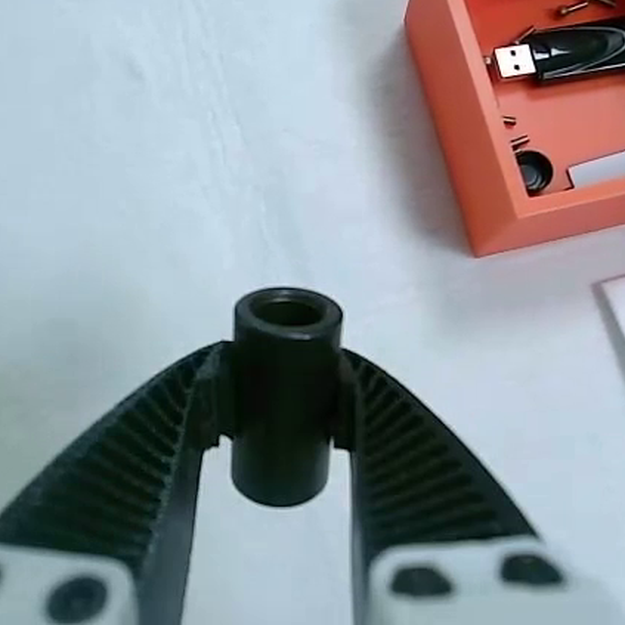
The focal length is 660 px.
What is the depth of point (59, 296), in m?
0.241
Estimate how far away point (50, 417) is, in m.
0.232
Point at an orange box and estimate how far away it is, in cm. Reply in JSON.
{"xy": [469, 108], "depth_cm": 21.3}
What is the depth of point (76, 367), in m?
0.235
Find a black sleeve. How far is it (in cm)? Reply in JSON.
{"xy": [287, 426], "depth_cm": 13.2}
